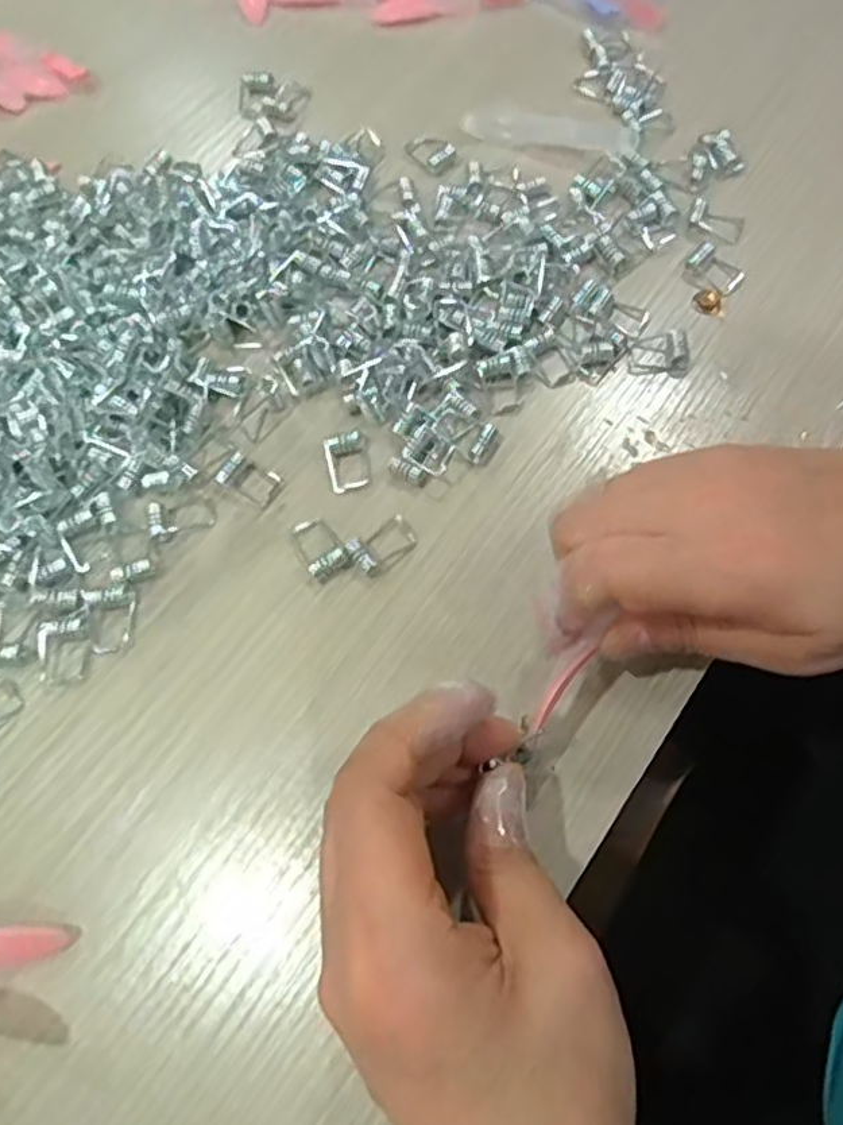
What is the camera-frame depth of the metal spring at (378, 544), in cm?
28.0
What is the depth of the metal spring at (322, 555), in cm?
28.2
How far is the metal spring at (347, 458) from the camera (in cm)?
29.4
